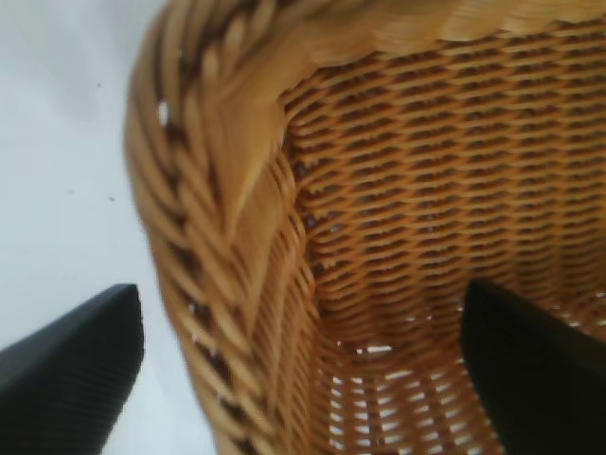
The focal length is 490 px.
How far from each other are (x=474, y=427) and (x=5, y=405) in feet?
0.540

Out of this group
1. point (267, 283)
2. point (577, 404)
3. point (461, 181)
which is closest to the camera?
point (577, 404)

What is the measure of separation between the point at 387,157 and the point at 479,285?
0.069 meters

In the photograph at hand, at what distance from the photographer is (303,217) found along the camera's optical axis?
177 millimetres

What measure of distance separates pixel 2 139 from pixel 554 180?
0.193 metres

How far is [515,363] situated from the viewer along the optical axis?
0.098 meters

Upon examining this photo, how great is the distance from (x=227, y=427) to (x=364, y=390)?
0.342 ft

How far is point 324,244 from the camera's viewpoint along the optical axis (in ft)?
0.597

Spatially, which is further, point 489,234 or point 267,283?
point 489,234

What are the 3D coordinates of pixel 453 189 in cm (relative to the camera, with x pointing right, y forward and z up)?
(5.4, 18.3, 1.0)

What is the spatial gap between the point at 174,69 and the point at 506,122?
0.447 ft

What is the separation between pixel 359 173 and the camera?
0.574 feet

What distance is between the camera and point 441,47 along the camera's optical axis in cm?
16.3

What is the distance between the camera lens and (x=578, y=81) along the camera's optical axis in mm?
179

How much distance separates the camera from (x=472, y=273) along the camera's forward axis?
0.201 m

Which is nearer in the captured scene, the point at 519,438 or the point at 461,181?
the point at 519,438

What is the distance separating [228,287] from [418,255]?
11.4 cm

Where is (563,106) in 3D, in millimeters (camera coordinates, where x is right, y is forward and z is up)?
(94, 181, 40)

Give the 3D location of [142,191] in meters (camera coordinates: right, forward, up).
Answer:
(-0.030, 0.089, 0.004)

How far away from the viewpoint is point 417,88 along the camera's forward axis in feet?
0.549

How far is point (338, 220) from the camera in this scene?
0.179 metres

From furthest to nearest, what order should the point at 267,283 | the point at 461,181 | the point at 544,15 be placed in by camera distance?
the point at 461,181
the point at 544,15
the point at 267,283

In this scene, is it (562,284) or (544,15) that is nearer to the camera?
(544,15)
